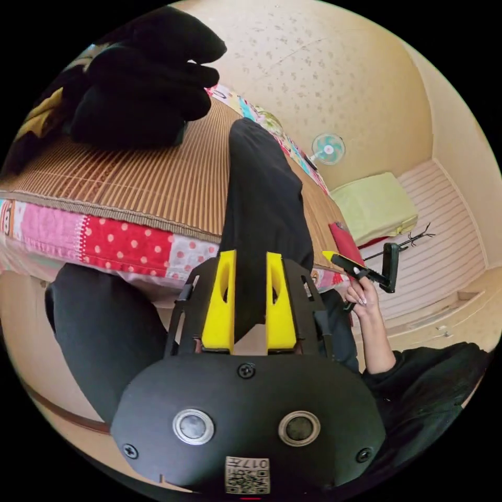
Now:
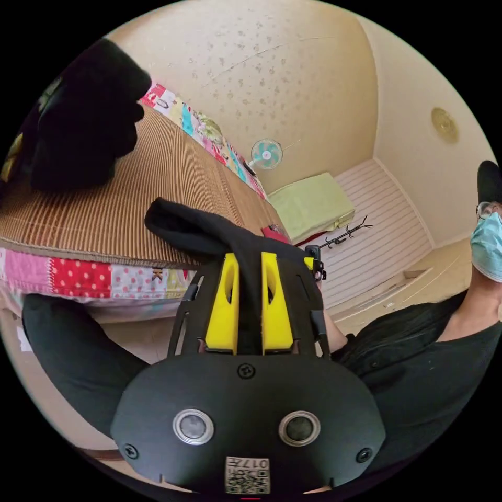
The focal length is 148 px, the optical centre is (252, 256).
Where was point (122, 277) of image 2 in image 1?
[186, 253]
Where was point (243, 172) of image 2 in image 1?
[306, 166]
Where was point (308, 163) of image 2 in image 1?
[370, 161]
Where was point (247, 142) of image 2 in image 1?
[307, 136]
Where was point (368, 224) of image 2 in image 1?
[430, 232]
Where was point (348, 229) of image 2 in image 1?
[410, 236]
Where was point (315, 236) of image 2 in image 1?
[376, 240]
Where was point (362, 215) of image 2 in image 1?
[425, 221]
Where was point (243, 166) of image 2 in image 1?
[305, 160]
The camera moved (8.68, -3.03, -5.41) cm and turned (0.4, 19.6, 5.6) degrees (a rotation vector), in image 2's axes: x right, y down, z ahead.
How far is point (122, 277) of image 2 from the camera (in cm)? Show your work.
Same point in image 1: (186, 253)
Lens distortion: too large to triangulate
Depth ≈ 21.5 cm
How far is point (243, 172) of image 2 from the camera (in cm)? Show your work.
Same point in image 1: (306, 166)
Lens distortion: too large to triangulate
Depth ≈ 130.0 cm
